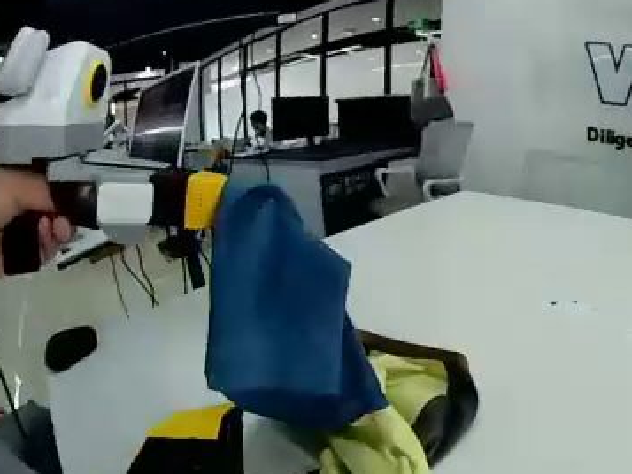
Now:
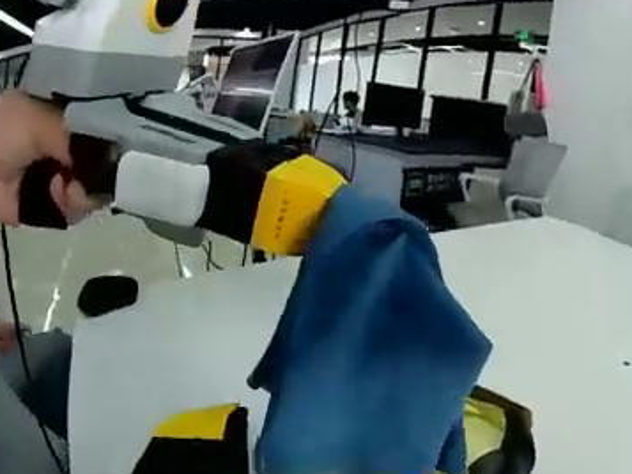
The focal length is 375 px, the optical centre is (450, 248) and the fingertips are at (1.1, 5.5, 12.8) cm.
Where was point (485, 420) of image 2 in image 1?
[429, 374]
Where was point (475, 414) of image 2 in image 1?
[419, 371]
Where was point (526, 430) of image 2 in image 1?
[465, 375]
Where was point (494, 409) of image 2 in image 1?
[435, 363]
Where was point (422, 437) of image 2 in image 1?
[324, 369]
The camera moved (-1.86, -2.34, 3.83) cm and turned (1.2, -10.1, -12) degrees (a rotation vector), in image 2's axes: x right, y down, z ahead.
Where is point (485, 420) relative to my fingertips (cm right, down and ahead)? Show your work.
In image 1: (429, 374)
Lens distortion: too large to triangulate
Depth ≈ 31.3 cm
Right of the camera ≈ 3.2 cm
Down from the camera ≈ 15.6 cm
From the fingertips = (right, down, depth) - fingertips = (3.2, 15.6, 31.3) - (1.1, 5.5, 12.8) = (2.1, 10.1, 18.5) cm
If I closed now, would that point be between the fingertips? no
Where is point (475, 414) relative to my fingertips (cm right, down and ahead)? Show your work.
In image 1: (419, 371)
Lens distortion: too large to triangulate
Depth ≈ 31.8 cm
Right of the camera ≈ 2.3 cm
Down from the camera ≈ 15.2 cm
From the fingertips = (right, down, depth) - fingertips = (2.3, 15.2, 31.8) - (1.1, 5.5, 12.8) = (1.2, 9.7, 19.0) cm
If I closed now, would that point be between the fingertips? no
